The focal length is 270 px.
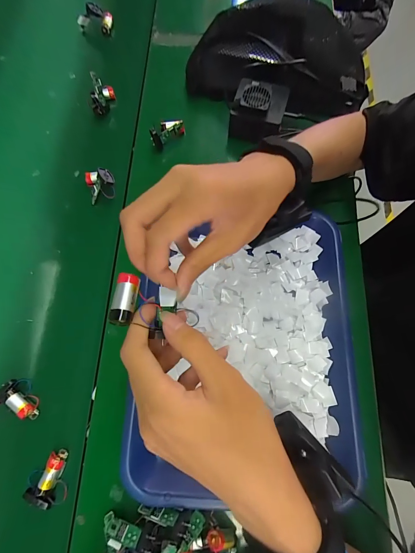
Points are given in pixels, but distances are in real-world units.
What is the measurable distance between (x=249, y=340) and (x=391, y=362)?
0.549ft

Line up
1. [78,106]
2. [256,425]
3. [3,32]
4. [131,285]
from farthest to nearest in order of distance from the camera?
[3,32], [78,106], [131,285], [256,425]

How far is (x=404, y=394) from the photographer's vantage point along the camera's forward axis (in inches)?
11.81

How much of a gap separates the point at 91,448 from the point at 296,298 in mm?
311

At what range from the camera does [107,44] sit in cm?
52.0

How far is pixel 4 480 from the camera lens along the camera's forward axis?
33.8 centimetres

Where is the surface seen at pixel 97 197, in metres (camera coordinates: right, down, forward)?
(-0.165, -0.119, 0.407)

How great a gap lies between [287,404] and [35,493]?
29.4cm

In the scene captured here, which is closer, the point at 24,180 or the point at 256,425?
the point at 256,425

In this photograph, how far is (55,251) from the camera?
16.17 inches

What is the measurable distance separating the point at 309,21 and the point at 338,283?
1.452 ft

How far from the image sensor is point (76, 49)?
517mm

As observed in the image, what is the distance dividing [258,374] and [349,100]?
1.548ft

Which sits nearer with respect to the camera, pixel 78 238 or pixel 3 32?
pixel 78 238

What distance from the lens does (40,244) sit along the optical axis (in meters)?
0.406

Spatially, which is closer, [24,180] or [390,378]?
[390,378]

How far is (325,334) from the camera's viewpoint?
333 mm

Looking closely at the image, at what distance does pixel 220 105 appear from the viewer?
0.462 meters

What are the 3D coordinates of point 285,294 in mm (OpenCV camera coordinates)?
(103, 23, 358)

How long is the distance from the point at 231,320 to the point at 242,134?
0.293 metres

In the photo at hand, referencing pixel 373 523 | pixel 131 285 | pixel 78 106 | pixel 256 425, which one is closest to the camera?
pixel 256 425

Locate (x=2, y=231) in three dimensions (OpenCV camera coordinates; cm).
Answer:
(-29.8, -6.5, 39.4)

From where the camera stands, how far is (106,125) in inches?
19.48
